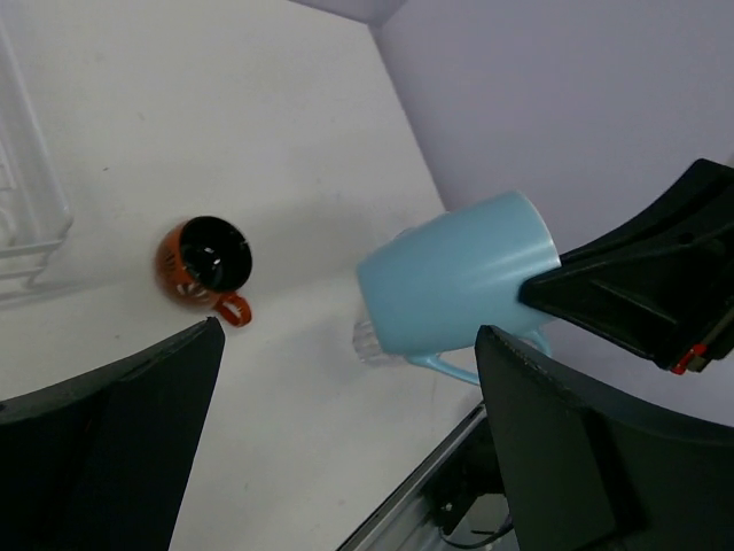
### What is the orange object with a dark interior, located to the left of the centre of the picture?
A small cup with a handle

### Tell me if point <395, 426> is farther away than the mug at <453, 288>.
yep

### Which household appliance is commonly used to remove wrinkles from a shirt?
A clothes iron

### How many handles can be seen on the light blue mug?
One handle can be seen on the light blue mug.

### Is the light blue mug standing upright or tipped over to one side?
Tipped over to one side

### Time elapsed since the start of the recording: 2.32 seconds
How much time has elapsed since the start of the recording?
The time elapsed since the start of the recording is 2.32 seconds.

